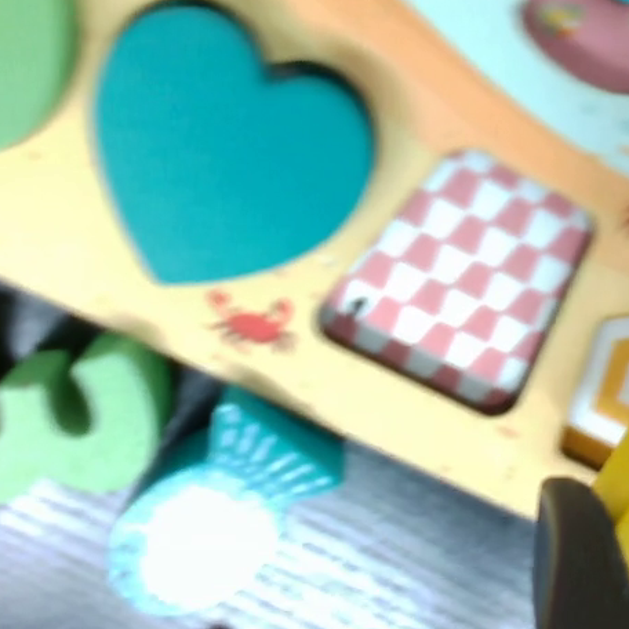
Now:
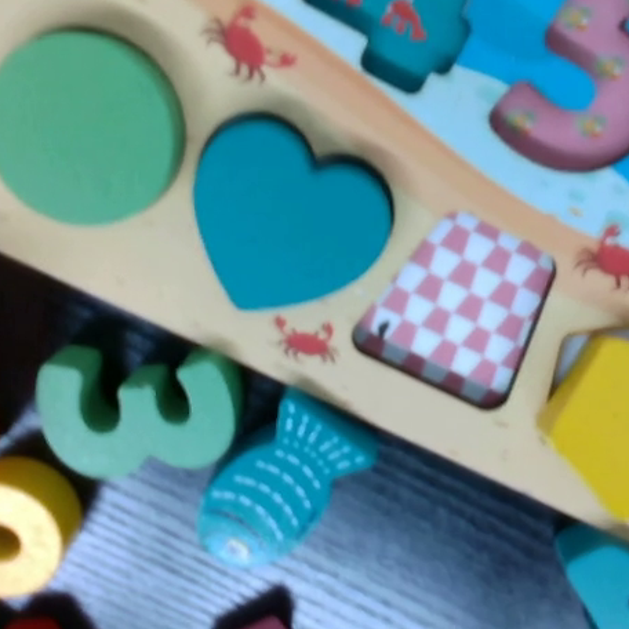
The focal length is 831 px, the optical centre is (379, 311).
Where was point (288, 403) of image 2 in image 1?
[228, 409]
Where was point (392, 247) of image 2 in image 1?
[373, 197]
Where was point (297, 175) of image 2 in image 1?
[240, 90]
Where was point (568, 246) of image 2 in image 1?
[614, 198]
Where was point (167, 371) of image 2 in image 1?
[65, 363]
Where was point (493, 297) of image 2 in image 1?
[506, 266]
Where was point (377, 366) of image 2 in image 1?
[347, 356]
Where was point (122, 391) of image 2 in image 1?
[1, 390]
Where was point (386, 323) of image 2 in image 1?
[362, 300]
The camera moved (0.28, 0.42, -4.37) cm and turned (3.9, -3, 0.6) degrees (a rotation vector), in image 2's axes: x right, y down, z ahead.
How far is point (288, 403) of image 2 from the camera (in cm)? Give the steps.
Same point in image 1: (228, 409)
Lens distortion: small
Corrected for the turn = (228, 409) rotated by (-3.9, 3, -0.6) degrees = (273, 467)
Parallax in y = 467 - 403 = 64 px
Pixels from centre = 467 - 311 = 156 px
Depth = (focal length · move down - pixels from centre · move ahead) / parallax = (831 · 0.42 - 156 · (-4.37)) / 64 = (349.02 - (-681.72)) / 64 = 1030.74 / 64 = 16.1 cm
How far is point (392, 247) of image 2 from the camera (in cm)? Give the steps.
Same point in image 1: (373, 197)
Lens distortion: small
Corrected for the turn = (373, 197) rotated by (-3.9, 3, -0.6) degrees = (416, 254)
Parallax in x = 416 - 392 = 24 px
Pixels from centre = 416 - 379 = 37 px
Depth = (focal length · move right - pixels from centre · move ahead) / parallax = (831 · 0.28 - 37 · (-4.37)) / 24 = (232.68 - (-161.69)) / 24 = 394.37 / 24 = 16.4 cm
